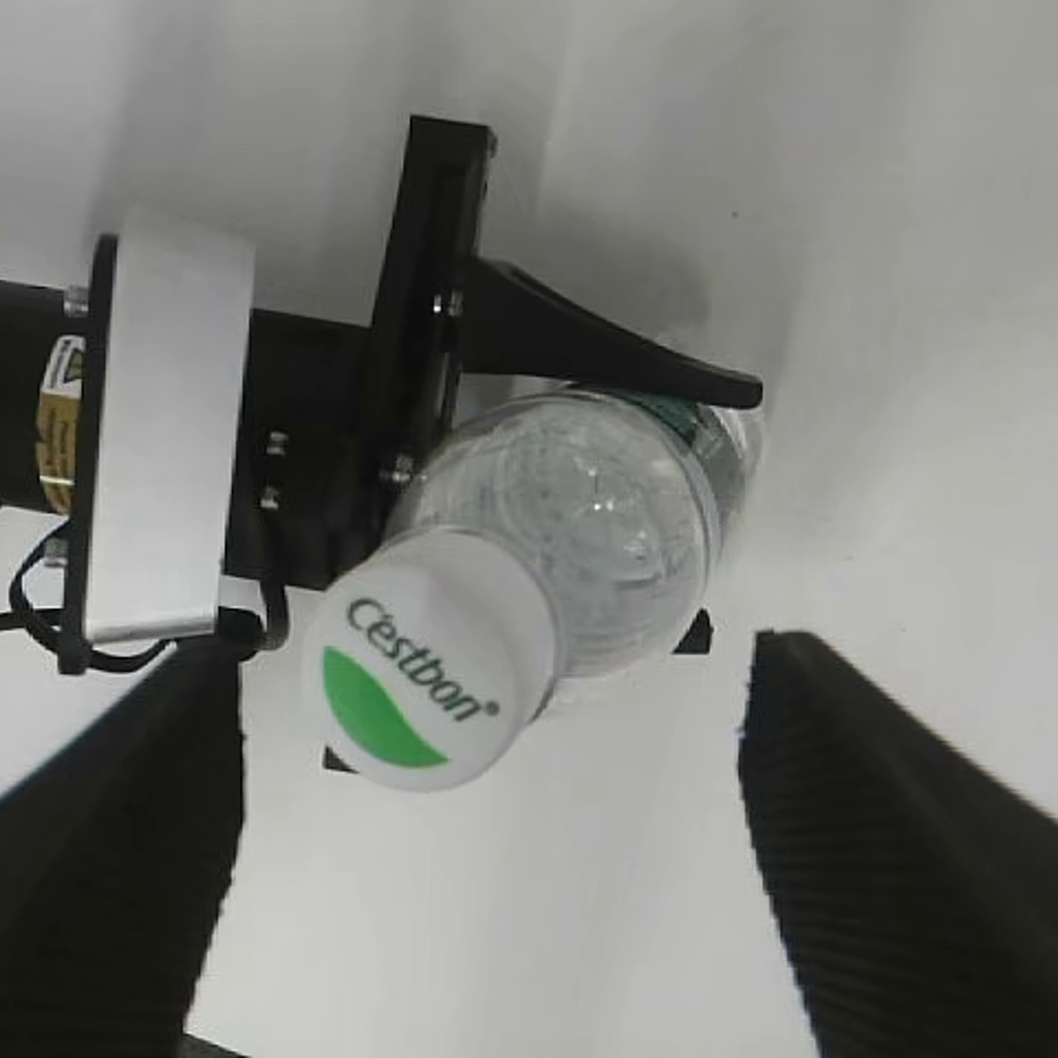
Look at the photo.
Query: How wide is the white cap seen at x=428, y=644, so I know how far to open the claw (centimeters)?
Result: approximately 3.8 centimeters
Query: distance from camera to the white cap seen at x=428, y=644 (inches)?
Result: approximately 5.8 inches
